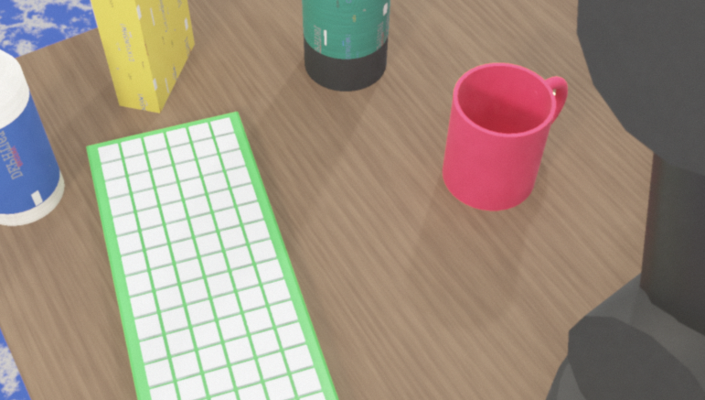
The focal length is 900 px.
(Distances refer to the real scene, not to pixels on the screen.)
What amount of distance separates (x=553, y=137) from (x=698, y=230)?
376 millimetres

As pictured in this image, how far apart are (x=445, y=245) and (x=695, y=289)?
290 mm

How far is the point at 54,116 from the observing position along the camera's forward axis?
0.785 m

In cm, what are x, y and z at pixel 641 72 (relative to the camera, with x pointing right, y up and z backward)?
(11.6, 5.1, -36.3)

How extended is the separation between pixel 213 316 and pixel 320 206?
0.442 ft

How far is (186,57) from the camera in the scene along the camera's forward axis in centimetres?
82.6

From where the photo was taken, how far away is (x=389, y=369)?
0.641m

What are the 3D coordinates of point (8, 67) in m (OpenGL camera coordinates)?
(-0.241, 0.093, -0.630)

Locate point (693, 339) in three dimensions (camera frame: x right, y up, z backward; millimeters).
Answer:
(168, -69, -446)

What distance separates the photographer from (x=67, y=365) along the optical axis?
639 mm

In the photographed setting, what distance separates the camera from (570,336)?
0.510 m

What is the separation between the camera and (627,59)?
36.6cm

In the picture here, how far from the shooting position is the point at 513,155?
2.212 ft

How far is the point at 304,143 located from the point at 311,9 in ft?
0.367

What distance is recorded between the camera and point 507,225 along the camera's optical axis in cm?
72.0

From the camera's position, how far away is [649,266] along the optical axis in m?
0.459

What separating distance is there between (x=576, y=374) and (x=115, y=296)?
344 mm
